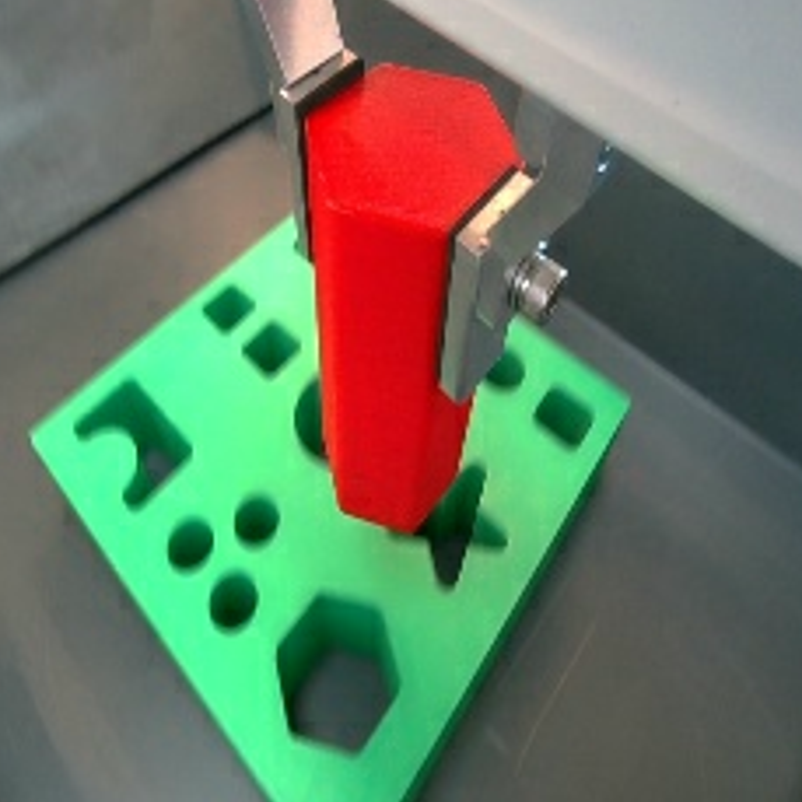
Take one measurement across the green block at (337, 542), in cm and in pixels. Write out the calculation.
True span ≈ 23.9 cm
Edge pixels: (79, 396), (499, 635)
Span in the image = √((499 - 79)² + (635 - 396)²) = 483 px
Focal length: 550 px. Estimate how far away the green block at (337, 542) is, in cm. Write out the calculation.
Depth = focal length · true span / span in the image = 550 · 23.9 / 483 = 27.2 cm
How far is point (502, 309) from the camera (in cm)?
11.1
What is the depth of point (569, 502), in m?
0.27
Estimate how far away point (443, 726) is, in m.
0.22
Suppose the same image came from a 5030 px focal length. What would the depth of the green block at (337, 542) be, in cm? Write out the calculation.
Depth = focal length · true span / span in the image = 5030 · 23.9 / 483 = 248.9 cm
